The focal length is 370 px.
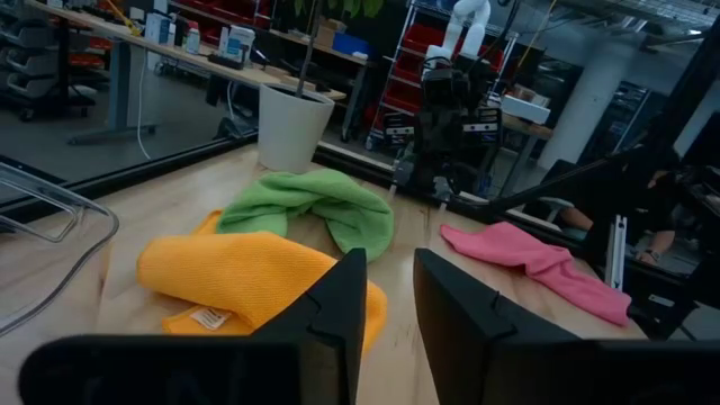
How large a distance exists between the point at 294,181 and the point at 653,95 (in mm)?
4566

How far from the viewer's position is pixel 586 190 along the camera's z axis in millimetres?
664

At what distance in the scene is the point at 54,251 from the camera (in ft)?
1.004

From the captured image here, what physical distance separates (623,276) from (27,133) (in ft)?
10.981

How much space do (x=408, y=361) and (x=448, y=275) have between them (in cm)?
26.9

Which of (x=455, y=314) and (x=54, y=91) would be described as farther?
(x=54, y=91)

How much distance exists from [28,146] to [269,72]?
1607mm

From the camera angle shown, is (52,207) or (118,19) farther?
(118,19)

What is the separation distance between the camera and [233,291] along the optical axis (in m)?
0.285

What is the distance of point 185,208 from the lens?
435 mm

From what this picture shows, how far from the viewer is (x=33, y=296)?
26.3 cm

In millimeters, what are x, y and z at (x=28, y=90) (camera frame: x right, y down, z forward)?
(-2391, -829, 2579)

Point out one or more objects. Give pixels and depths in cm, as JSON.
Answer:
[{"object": "small white label", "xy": [205, 321], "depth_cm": 29.0}]

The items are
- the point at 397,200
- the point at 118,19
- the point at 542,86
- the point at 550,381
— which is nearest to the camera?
the point at 550,381

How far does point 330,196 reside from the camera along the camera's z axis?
0.500 m

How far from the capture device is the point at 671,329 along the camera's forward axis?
71.5 cm

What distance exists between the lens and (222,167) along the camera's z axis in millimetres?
581

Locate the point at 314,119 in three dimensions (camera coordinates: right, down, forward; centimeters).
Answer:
(-8.4, -14.9, 62.8)
